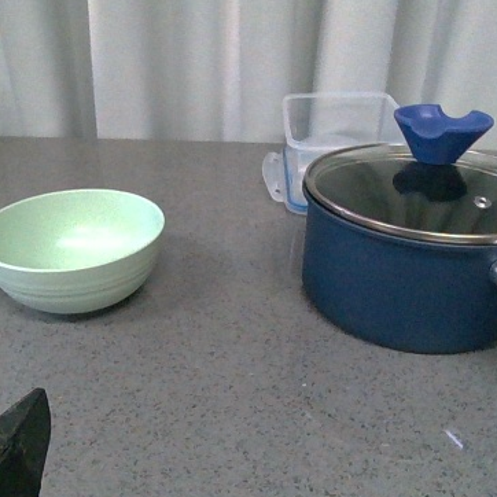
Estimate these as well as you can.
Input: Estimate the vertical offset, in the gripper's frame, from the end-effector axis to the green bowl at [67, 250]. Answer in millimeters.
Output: down: 135 mm
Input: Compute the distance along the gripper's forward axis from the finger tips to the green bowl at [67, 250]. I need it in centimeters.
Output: about 32.9 cm
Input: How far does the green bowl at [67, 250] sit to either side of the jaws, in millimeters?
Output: left: 134 mm
